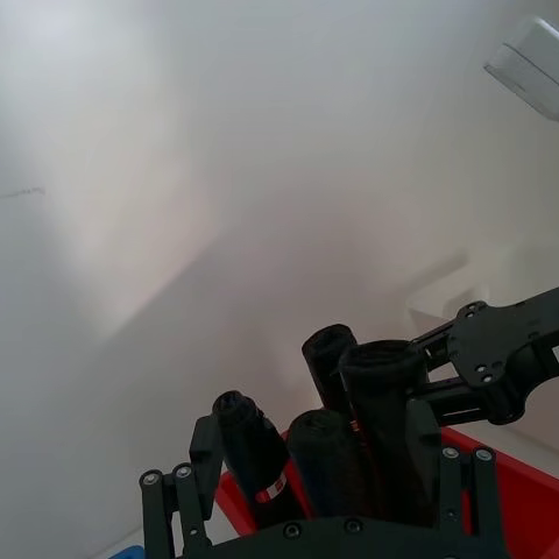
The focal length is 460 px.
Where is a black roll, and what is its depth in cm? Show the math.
Position in the image: (328, 465)
Edges: (301, 478), (362, 458)
Apparent span = sqrt((362 - 301)^2 + (478 - 458)^2) = 64 px
Actual span ≈ 3.7 cm
Depth = focal length * actual span / apparent span = 460 * 3.7 / 64 = 26.6 cm
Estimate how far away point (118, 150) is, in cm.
42.5
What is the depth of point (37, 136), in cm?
39.4
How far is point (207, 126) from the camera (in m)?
0.460
